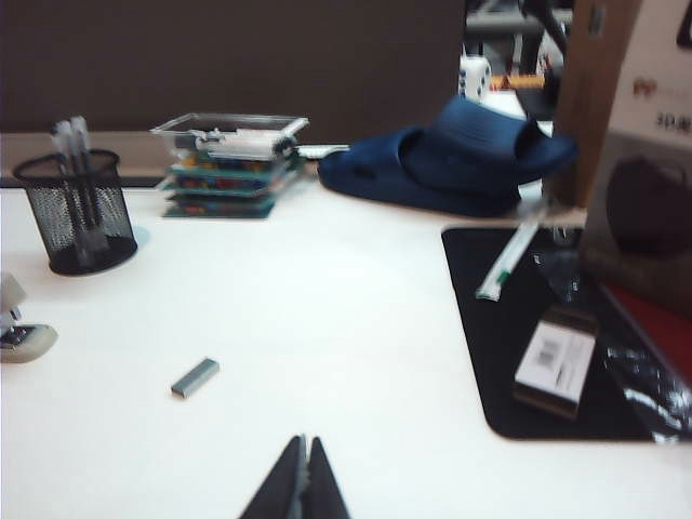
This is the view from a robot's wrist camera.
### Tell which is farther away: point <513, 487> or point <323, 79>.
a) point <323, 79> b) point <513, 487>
a

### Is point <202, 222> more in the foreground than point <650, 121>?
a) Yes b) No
b

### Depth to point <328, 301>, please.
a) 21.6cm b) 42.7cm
b

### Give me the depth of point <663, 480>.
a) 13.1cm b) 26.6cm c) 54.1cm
b

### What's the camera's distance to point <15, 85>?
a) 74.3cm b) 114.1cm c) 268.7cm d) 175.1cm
a

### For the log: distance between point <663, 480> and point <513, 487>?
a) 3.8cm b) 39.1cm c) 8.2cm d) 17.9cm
c

